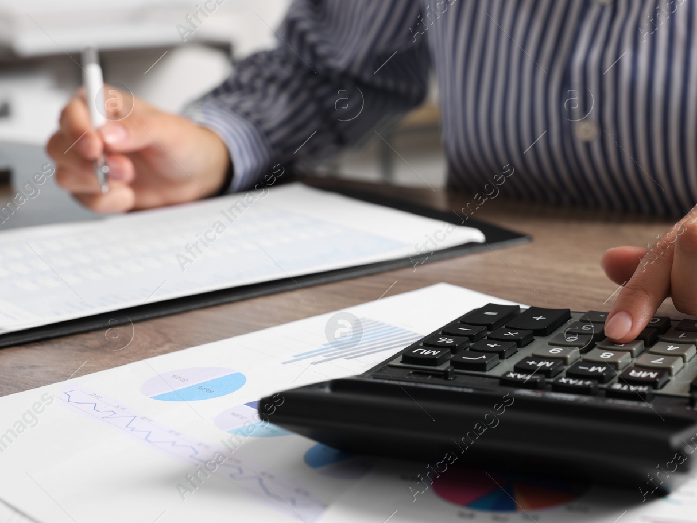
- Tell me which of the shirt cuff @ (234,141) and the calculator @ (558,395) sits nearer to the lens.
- the calculator
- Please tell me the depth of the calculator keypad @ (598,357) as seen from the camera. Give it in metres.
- 0.464 m
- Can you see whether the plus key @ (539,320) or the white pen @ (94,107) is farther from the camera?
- the white pen
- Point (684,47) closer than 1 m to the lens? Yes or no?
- yes
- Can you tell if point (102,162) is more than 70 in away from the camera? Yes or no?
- no
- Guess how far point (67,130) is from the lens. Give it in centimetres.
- 81.1 cm
